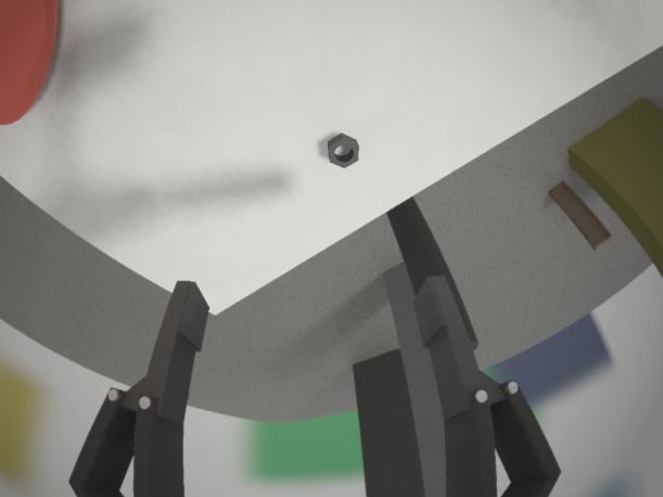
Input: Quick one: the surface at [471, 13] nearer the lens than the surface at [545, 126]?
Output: yep
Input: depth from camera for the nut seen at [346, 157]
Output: 177 millimeters or so.
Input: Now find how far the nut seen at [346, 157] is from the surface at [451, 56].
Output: Estimated: 101 millimeters.
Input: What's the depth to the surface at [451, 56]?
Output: Depth: 132 millimeters.
